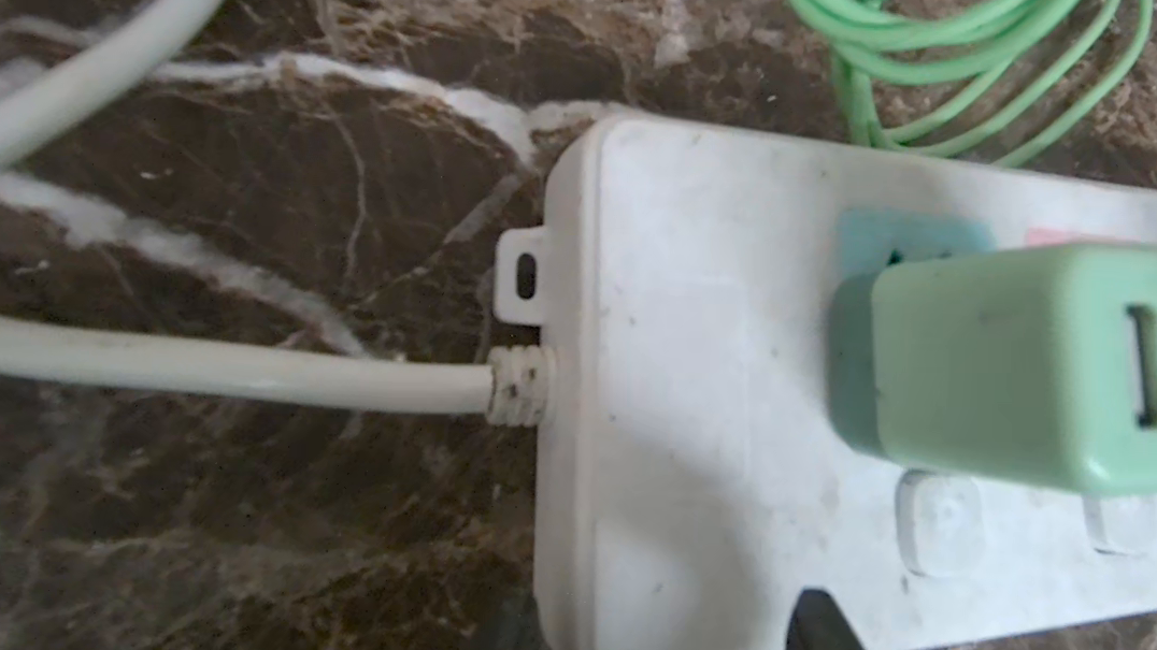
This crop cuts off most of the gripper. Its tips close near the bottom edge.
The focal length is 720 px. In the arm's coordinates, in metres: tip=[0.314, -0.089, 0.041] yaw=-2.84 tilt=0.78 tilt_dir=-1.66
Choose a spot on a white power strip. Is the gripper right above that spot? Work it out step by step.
White power strip: at (706, 497)
Spot straight below the gripper: (642, 638)
Offset right in the picture ≈ 0.009 m
Offset up in the picture ≈ 0.016 m
Picture right, in the arm's axes = (cos(yaw), sin(yaw)) = (cos(-2.84), sin(-2.84)) = (-0.955, -0.297)
Picture up, in the arm's axes = (-sin(yaw), cos(yaw)) = (0.297, -0.955)
Move = offset right × picture right + offset up × picture up = 0.009 × (-0.955, -0.297) + 0.016 × (0.297, -0.955) = (-0.004, -0.018) m
Goal = tip + move = (0.314, -0.089) + (-0.004, -0.018) = (0.310, -0.107) m
Length of the move = √((-0.004)² + (-0.018)²) = 0.018 m
Lined up (within 0.02 m)? 0.018 < 0.02, so yes
